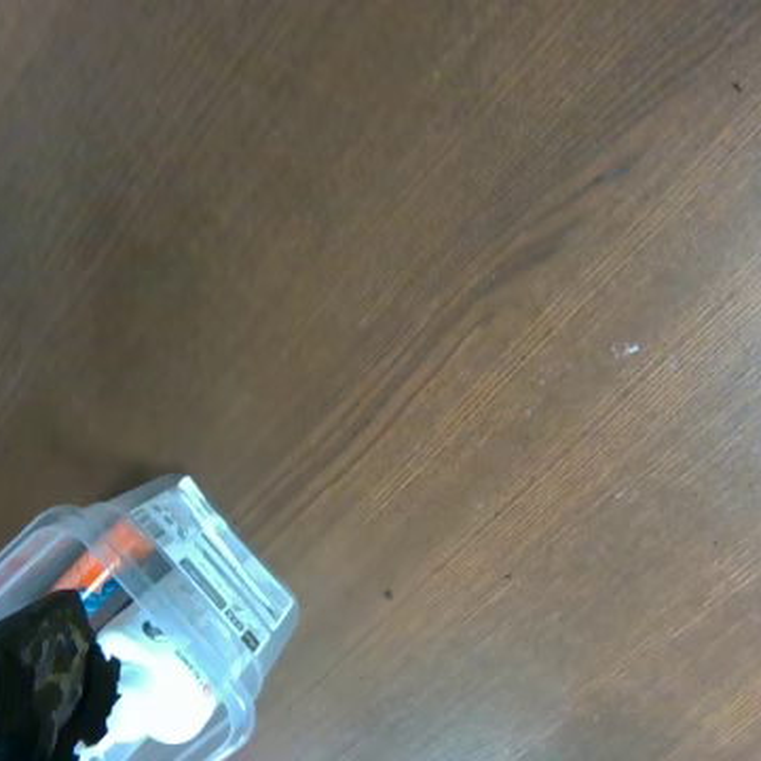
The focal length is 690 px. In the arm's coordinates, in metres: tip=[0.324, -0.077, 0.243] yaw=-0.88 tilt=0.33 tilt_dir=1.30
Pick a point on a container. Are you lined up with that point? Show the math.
Container: at (218, 605)
Spot straight below the gripper: (521, 368)
Gap right in the picture: about -0.141 m
Gap up in the picture: about -0.113 m
Picture right, in the arm's axes = (cos(yaw), sin(yaw)) = (cos(-0.88), sin(-0.88)) = (0.637, -0.771)
Picture up, in the arm's axes = (-sin(yaw), cos(yaw)) = (0.771, 0.637)
Move = gap right * picture right + gap up * picture up = -0.141 * (0.637, -0.771) + (-0.113) * (0.771, 0.637) = (-0.177, 0.037) m
Goal = tip + move = (0.324, -0.077) + (-0.177, 0.037) = (0.147, -0.040) m
Distance to move = sqrt((-0.177)^2 + 0.037^2) = 0.181 m
Lined up (within 0.02 m)? 0.181 >= 0.02, so no
